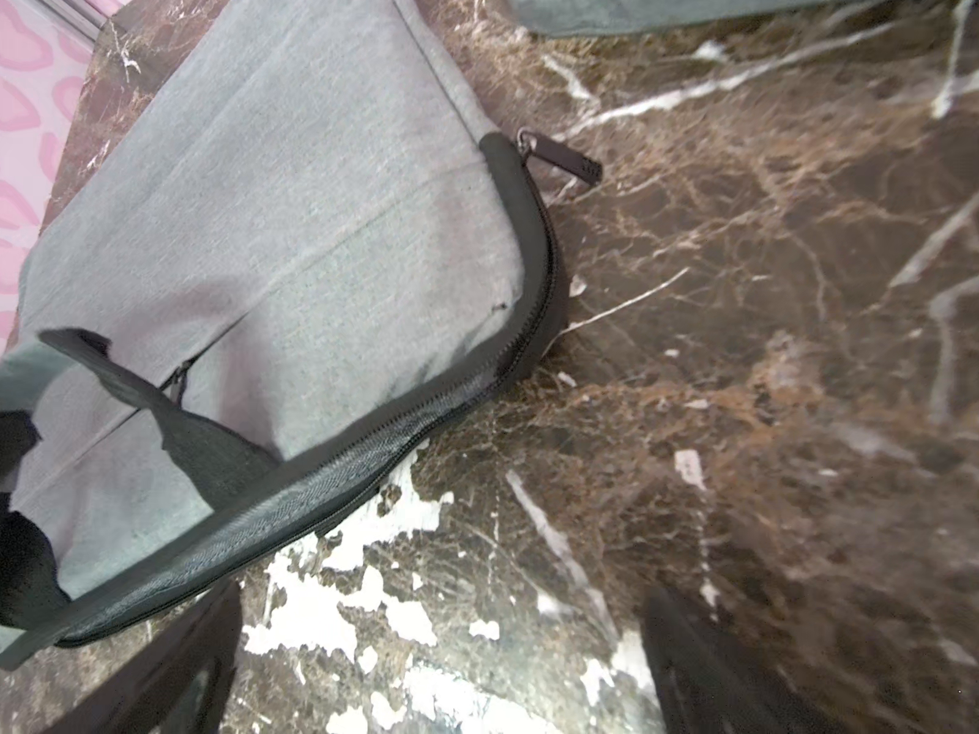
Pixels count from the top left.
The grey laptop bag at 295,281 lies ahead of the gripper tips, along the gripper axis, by 10 cm.
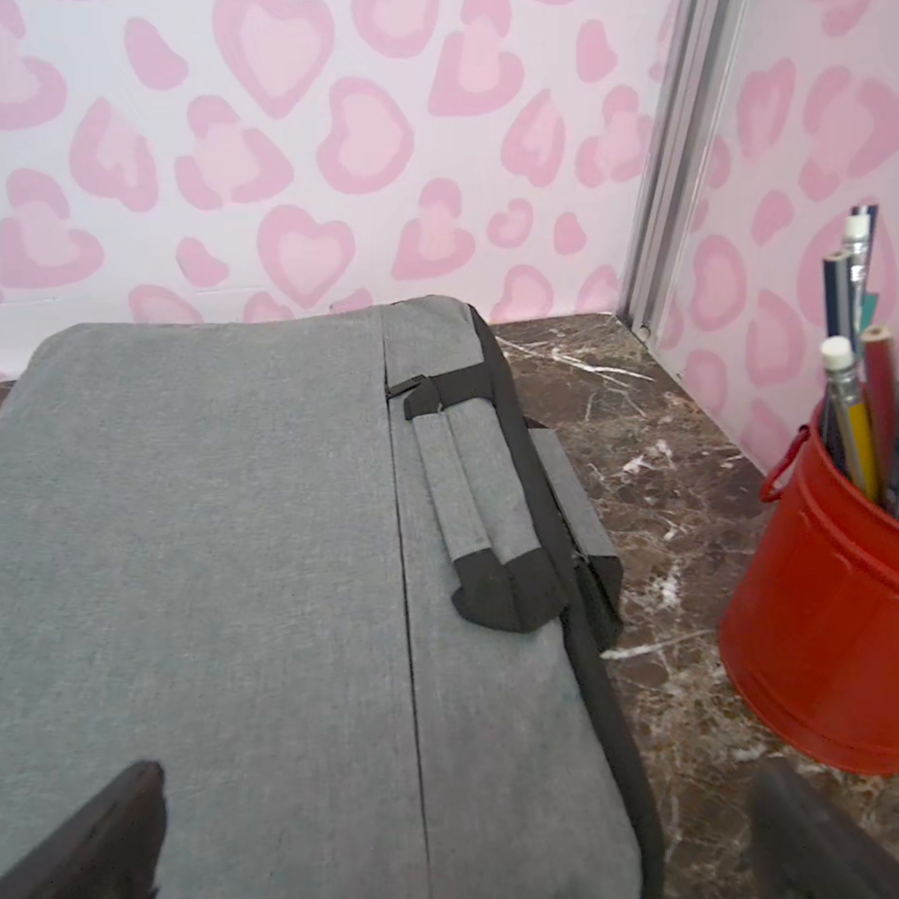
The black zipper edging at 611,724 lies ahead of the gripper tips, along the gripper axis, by 9 cm.
